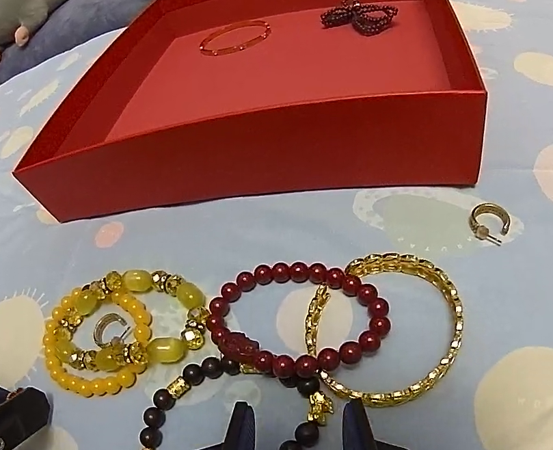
[request] Need the farther of pixel x=271, y=68 and pixel x=61, y=331 from the camera.
1) pixel x=271, y=68
2) pixel x=61, y=331
[reply] 1)
[request] How far back from the lens is pixel x=277, y=275?
1) 7 inches
2) 3 inches
3) 4 inches
[reply] 1)
[request] Pixel x=505, y=103 is how far from the camera?
1) 15 inches
2) 8 inches
3) 28 inches
4) 50 inches
[reply] 2)
[request] Report the depth value at pixel x=27, y=379.
1) 7 inches
2) 3 inches
3) 5 inches
[reply] 1)
[request] How much distance separates the camera from pixel x=360, y=138?
1) 14 inches
2) 3 inches
3) 28 inches
4) 7 inches
[reply] 4)
